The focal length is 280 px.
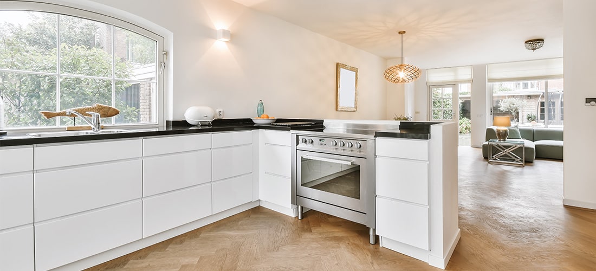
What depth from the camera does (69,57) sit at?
88.0 inches

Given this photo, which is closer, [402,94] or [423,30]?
[423,30]

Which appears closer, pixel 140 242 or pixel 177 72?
pixel 140 242

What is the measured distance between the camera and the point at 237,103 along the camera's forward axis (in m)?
3.44

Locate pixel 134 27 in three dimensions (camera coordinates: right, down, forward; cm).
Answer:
(-150, -98, 260)

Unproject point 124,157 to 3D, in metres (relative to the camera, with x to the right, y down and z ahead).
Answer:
(-1.16, 0.15, 1.91)

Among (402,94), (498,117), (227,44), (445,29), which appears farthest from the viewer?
(402,94)

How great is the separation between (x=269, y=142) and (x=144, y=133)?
3.80ft

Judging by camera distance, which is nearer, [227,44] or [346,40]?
[227,44]

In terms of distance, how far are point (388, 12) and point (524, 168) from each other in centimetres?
383

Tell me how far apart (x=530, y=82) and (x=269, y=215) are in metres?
8.22

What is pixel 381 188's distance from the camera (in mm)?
2039

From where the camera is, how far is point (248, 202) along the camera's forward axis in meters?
2.88

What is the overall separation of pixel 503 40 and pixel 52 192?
6826mm

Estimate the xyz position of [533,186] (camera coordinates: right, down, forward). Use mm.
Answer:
(3168, 682, 3832)

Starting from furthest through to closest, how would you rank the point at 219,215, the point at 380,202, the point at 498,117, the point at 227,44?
1. the point at 498,117
2. the point at 227,44
3. the point at 219,215
4. the point at 380,202

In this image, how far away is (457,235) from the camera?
2.16 meters

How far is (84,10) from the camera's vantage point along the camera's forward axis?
2279 mm

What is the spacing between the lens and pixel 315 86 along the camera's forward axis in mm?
4773

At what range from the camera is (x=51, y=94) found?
2.15 metres

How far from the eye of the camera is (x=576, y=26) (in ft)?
9.71

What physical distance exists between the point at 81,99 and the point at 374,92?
227 inches

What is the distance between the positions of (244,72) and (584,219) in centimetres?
377
